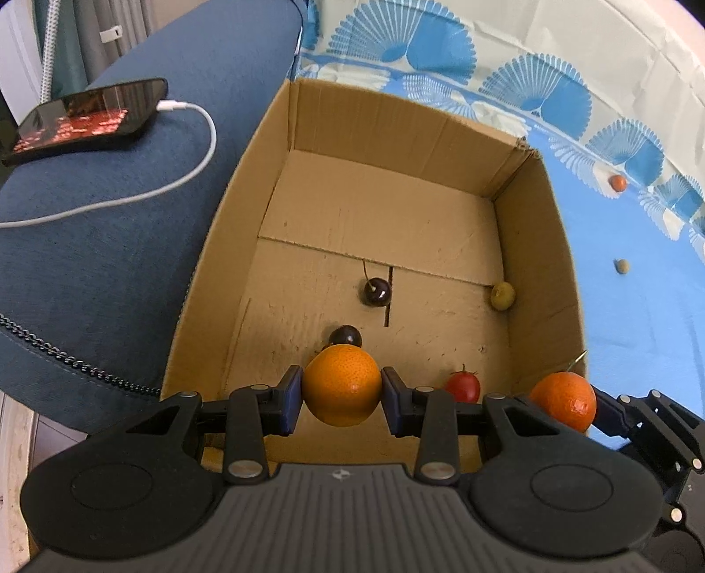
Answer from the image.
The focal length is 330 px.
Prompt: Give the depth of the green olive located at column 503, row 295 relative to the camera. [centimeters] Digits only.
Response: 30.2

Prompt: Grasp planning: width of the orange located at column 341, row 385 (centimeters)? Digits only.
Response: 3.4

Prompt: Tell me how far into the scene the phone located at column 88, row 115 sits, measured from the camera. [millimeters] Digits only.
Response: 167

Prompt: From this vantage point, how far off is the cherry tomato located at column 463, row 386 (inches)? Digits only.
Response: 10.0

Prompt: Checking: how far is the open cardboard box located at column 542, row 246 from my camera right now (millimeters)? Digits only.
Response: 277

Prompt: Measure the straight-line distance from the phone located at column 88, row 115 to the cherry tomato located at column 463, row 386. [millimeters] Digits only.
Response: 378

